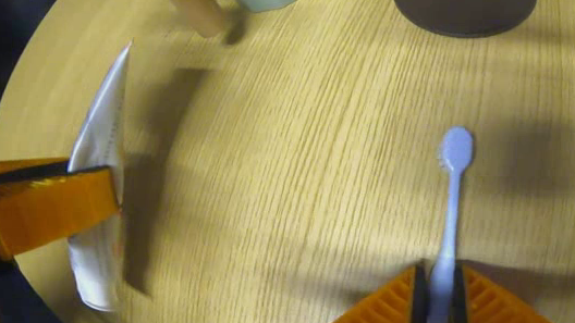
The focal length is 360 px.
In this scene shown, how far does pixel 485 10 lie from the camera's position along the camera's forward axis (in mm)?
143

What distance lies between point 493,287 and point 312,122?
0.112 meters

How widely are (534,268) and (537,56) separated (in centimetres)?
11.2

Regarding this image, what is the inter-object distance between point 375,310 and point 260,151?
0.097m

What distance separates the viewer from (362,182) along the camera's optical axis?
14.6 cm

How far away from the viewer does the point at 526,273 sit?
10.6 centimetres

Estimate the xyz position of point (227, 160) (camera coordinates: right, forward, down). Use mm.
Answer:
(-32, 179, 0)

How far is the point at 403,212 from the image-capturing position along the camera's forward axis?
0.443 ft

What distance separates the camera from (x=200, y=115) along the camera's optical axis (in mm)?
197

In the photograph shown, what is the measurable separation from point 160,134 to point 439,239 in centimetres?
17.0

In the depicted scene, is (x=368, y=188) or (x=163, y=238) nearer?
(x=368, y=188)

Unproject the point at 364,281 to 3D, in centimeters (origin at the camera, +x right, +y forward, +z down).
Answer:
(2.7, 13.4, 5.6)

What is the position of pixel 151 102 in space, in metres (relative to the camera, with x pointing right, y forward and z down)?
(-0.096, 0.222, -0.039)

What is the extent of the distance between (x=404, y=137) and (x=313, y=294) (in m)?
0.087

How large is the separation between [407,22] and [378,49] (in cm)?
2.4

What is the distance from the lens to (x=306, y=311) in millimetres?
142

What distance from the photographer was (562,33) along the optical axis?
0.123m

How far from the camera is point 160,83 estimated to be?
0.225 meters

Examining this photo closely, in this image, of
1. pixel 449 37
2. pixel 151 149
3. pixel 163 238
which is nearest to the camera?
pixel 449 37

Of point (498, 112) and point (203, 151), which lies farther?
point (203, 151)

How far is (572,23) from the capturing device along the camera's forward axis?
0.397ft

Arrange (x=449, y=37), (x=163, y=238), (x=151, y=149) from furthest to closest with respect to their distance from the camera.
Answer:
(x=151, y=149) → (x=163, y=238) → (x=449, y=37)

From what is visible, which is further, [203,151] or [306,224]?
[203,151]
